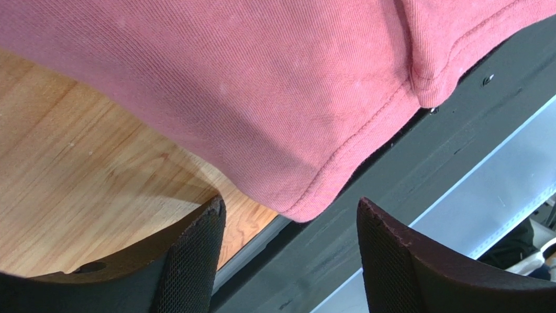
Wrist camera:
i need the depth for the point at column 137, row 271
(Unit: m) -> It's roughly 0.070m from the lens.
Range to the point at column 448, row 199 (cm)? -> Somewhere near 29.5cm.
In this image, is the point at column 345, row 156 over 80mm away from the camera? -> yes
